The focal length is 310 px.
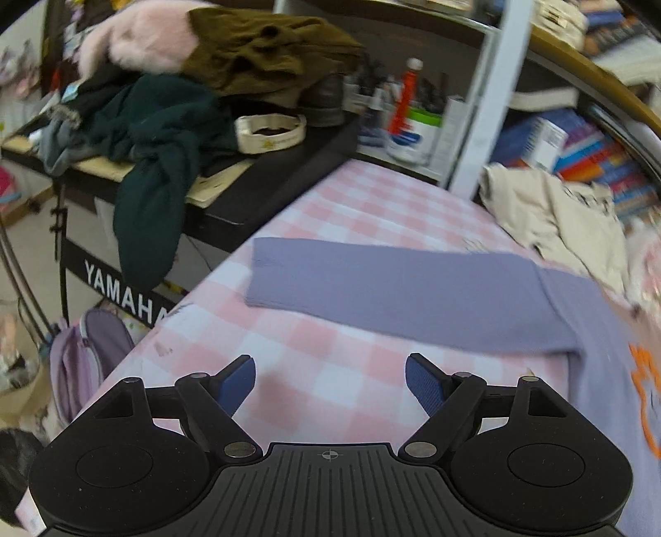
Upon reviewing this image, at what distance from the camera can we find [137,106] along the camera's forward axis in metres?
0.272

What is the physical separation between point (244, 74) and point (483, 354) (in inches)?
15.16

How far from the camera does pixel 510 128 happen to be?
436mm

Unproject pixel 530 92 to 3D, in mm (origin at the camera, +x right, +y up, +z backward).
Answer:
(324, 314, -352)

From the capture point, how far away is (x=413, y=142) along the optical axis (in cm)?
48.6

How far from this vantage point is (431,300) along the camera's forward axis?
0.242 m

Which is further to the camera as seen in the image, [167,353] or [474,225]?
[474,225]

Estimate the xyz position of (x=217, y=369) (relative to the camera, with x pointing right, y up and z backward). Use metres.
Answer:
(-0.065, -0.048, -0.164)

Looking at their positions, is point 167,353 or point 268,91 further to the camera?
point 268,91

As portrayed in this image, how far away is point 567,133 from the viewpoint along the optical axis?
0.385 meters

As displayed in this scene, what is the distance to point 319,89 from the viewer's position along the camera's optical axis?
13.77 inches

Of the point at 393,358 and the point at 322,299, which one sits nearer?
the point at 393,358

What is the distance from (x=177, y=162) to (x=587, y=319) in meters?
0.463

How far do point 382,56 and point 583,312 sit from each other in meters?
0.645

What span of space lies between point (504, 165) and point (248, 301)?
490 millimetres

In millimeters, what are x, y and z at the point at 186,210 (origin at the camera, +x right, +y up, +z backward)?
(-145, 74, -278)

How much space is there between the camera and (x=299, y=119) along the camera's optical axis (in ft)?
1.179

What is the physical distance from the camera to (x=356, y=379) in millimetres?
179

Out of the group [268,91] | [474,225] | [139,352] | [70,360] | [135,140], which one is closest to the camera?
[139,352]

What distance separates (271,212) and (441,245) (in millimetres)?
184

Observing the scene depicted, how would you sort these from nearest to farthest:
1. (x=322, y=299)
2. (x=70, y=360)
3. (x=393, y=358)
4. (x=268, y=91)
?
(x=393, y=358) < (x=322, y=299) < (x=268, y=91) < (x=70, y=360)

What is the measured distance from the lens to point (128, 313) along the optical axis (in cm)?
69.9

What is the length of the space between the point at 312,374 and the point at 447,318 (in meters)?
0.120
